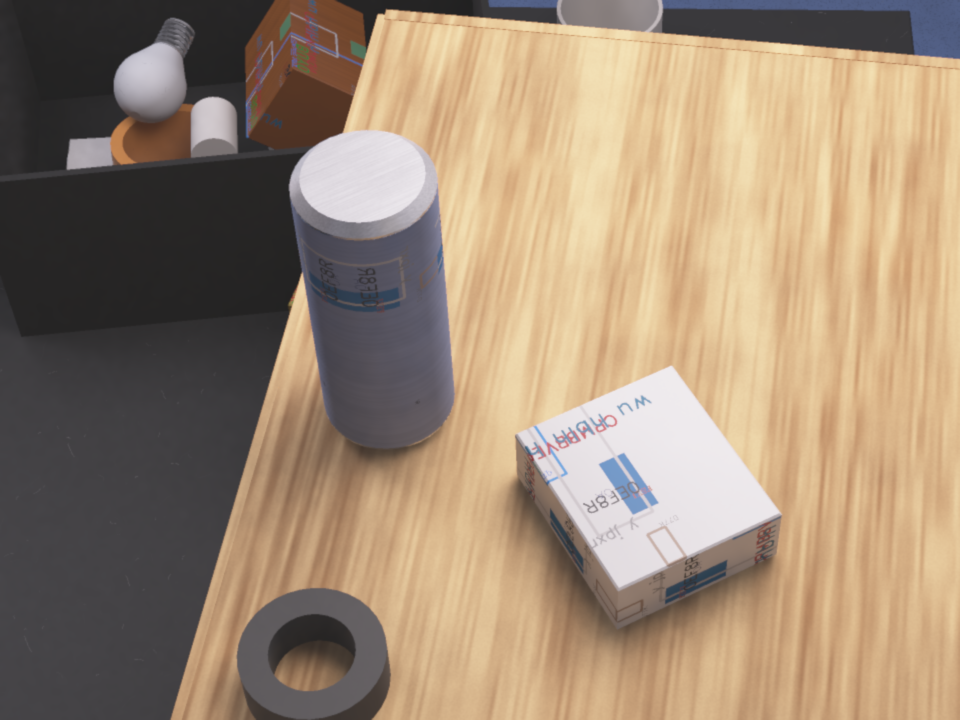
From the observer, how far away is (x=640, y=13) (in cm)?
170.4

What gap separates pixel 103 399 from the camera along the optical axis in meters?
1.53

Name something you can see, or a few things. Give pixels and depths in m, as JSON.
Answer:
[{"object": "cylinder", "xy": [213, 128], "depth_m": 1.513}, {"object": "box", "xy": [303, 72], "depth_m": 1.482}]

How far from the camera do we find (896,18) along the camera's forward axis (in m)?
1.75

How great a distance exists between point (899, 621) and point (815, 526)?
5.1 centimetres

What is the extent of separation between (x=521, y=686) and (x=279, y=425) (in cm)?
15.5

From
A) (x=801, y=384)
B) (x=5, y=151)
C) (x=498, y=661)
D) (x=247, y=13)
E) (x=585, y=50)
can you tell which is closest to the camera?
(x=498, y=661)

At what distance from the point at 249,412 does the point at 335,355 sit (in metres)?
0.75

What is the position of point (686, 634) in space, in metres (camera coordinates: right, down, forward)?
(0.077, 0.102, 0.762)

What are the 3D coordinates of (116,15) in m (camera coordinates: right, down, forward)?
(-0.295, -0.279, 1.661)

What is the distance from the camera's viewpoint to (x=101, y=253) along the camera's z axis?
4.940 ft

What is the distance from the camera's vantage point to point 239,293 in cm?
155.5

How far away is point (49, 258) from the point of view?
59.24 inches

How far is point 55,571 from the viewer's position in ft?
4.71

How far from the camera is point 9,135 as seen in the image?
1.57m

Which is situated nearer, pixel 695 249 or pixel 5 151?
pixel 695 249

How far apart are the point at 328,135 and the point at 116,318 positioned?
21.8cm

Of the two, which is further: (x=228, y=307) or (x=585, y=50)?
(x=228, y=307)
